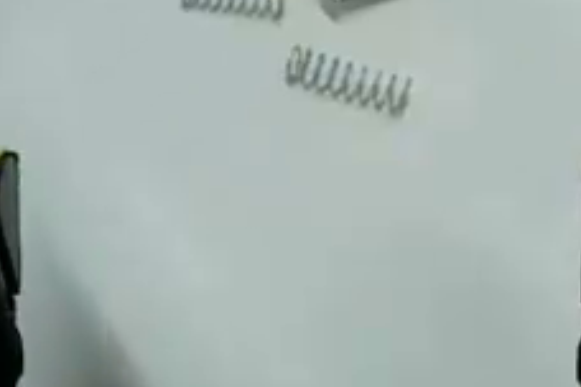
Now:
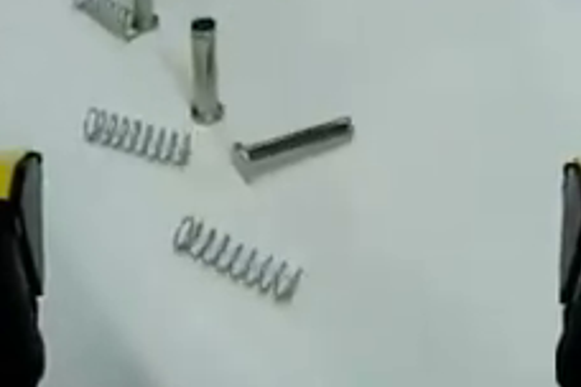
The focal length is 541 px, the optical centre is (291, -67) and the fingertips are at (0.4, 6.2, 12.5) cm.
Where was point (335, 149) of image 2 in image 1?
out of view
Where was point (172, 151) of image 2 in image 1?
[268, 4]
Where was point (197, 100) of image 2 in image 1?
out of view
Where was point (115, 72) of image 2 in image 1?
out of view
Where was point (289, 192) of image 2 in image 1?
[381, 25]
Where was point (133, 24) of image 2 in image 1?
out of view
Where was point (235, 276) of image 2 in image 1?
[349, 95]
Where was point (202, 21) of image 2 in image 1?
out of view
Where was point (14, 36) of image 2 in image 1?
out of view
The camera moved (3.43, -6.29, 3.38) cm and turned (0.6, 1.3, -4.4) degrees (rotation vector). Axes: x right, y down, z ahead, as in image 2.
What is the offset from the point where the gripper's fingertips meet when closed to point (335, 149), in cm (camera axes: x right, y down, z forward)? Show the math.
In image 1: out of view, so can't triangulate
Estimated depth ≈ 24.2 cm
Right of the camera ≈ 2.1 cm
Down from the camera ≈ 10.3 cm
From the fingertips = (right, down, depth) - fingertips = (2.1, 10.3, 24.2) - (0.4, 6.2, 12.5) = (1.7, 4.1, 11.7) cm
Would closing now pinch that exact spot? no
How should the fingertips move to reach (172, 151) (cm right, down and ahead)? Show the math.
In image 1: (268, 4)
Lens distortion: too large to triangulate
Estimated depth ≈ 23.2 cm
Right of the camera ≈ -5.5 cm
Down from the camera ≈ 10.1 cm
From the fingertips = (right, down, depth) - fingertips = (-5.5, 10.1, 23.2) - (0.4, 6.2, 12.5) = (-5.9, 3.9, 10.7) cm
Would closing now pinch that exact spot? no
